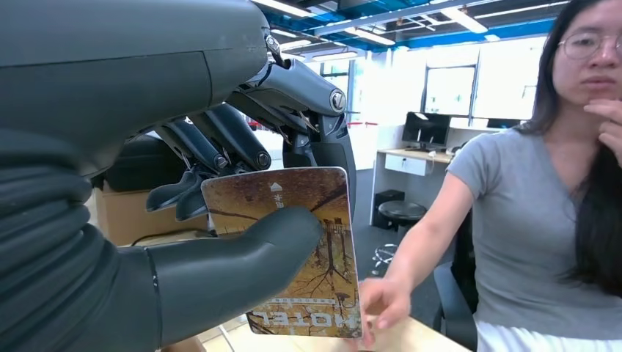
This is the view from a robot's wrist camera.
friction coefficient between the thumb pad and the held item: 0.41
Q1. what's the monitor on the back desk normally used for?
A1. It displays the output from a computer.

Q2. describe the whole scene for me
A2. A dark robot hand in the foreground holds a card with a brown and orange tree picture, its lettering upside down. On the right, a woman with glasses and long dark hair has one hand by the card and the other at her chin. Behind them is a bright office with desks, a monitor, a stool and large windows.

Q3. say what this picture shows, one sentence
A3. A dark robotic hand is pinching a printed card in an office while a woman in a grey t-shirt sits next to it.

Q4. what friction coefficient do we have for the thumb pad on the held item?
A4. 0.41

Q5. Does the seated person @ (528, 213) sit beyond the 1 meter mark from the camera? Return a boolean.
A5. False

